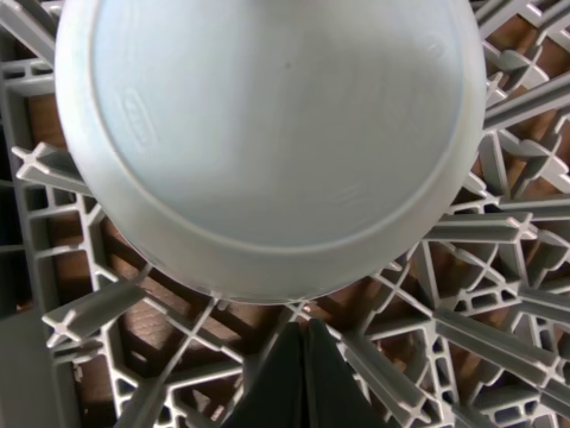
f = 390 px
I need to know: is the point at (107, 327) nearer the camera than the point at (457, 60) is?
no
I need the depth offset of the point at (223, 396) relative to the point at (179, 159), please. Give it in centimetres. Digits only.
12.8
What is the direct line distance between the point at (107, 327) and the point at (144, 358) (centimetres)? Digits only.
3.1
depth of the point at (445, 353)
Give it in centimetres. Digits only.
20.7
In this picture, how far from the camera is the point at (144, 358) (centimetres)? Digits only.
21.0
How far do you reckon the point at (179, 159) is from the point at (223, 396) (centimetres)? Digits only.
16.9
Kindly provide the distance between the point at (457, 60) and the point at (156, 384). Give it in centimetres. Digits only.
19.0
